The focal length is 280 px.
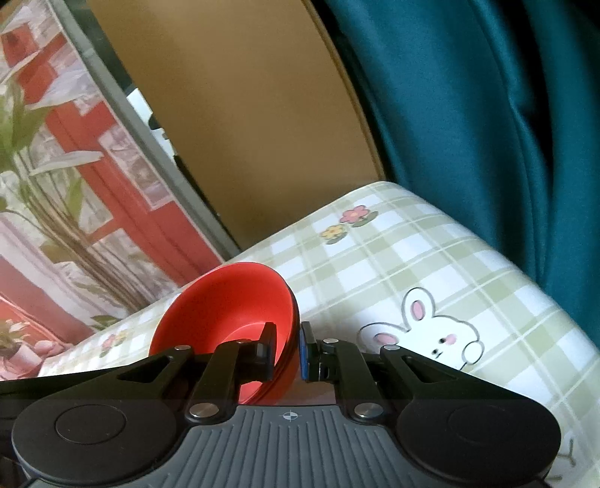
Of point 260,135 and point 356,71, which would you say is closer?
point 356,71

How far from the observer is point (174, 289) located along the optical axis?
50.3 cm

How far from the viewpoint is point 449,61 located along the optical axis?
0.657 ft

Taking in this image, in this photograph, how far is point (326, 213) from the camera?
411 mm

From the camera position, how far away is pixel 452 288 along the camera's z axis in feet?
0.71

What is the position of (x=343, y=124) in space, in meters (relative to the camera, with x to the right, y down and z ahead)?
(0.085, -0.206, 0.376)

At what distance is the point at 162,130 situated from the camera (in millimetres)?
418

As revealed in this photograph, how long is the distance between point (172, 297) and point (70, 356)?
0.34 meters

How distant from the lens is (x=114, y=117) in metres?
0.30

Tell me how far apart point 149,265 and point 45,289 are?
0.922 ft

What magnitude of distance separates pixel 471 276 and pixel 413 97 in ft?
0.72

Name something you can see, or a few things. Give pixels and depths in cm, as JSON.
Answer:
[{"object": "table", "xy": [431, 263], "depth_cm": 25.0}]

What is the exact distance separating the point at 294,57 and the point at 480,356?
40.8 cm

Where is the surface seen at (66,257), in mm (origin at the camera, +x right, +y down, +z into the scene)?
(-415, -10, 412)

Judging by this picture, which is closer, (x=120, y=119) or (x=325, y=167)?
(x=120, y=119)

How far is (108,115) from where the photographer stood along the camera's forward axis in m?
0.30

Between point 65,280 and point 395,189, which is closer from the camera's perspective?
point 395,189

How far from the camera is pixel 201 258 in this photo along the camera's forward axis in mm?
466
